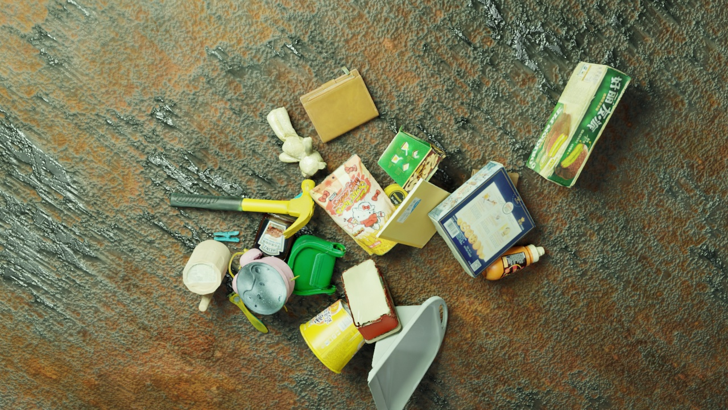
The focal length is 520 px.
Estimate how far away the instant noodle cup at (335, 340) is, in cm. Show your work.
Edges: (307, 322), (340, 372)
Real span parallel to the image plane ≈ 13.7 cm
Apparent span = √((340 - 307)² + (372 - 322)²) = 60 px
Distance = focal length × real span / apparent span = 520 × 13.7 / 60 = 118.7 cm
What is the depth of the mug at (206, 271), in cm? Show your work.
Edges: (229, 250), (199, 309)
Real span parallel to the image plane ≈ 14.0 cm
Apparent span = √((229 - 199)² + (309 - 250)²) = 66 px
Distance = focal length × real span / apparent span = 520 × 14.0 / 66 = 110.3 cm
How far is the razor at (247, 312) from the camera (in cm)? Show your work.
Edges: (230, 293), (266, 333)
Real span parallel to the image plane ≈ 12.3 cm
Apparent span = √((266 - 230)² + (333 - 293)²) = 54 px
Distance = focal length × real span / apparent span = 520 × 12.3 / 54 = 118.4 cm
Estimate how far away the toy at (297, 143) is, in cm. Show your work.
Edges: (273, 109), (311, 176)
Real span parallel to the image plane ≈ 15.7 cm
Apparent span = √((311 - 273)² + (176 - 109)²) = 77 px
Distance = focal length × real span / apparent span = 520 × 15.7 / 77 = 106.0 cm
